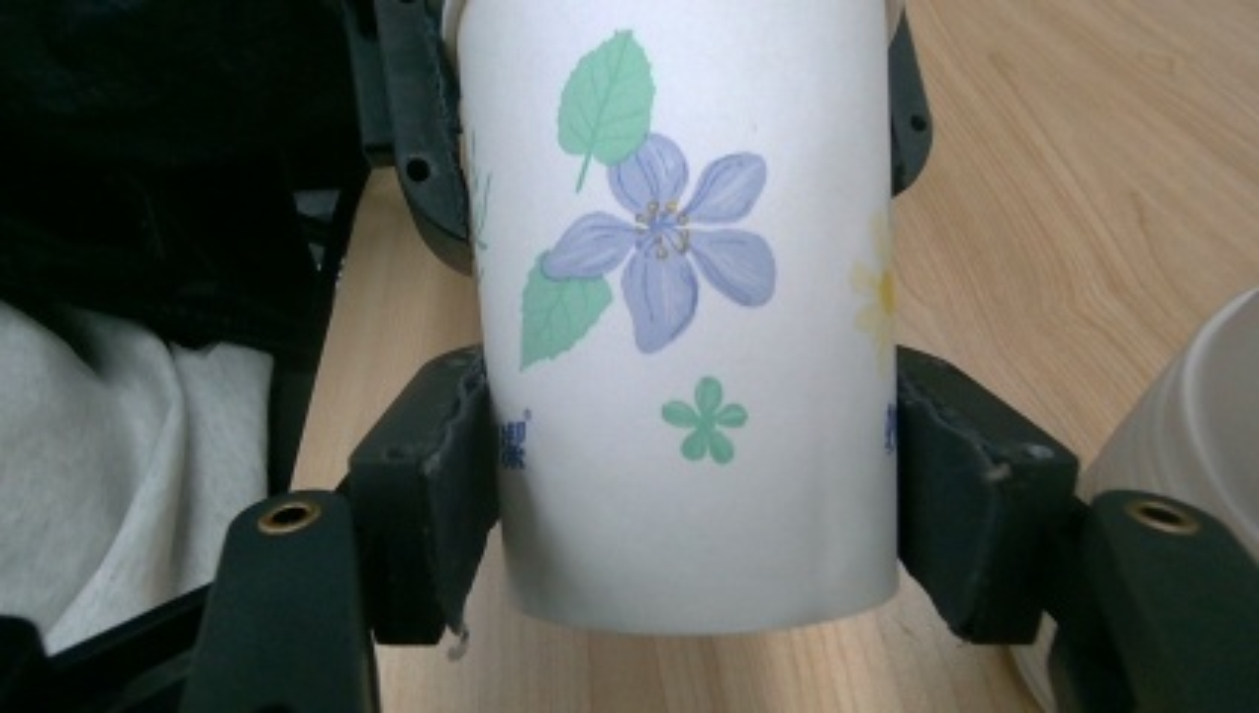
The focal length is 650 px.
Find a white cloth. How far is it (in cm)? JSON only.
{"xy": [132, 411], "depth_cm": 29.7}
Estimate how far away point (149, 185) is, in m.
0.319
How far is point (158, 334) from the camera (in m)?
0.326
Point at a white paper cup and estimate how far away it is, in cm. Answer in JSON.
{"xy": [675, 123], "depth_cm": 7.1}
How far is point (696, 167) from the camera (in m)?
0.071
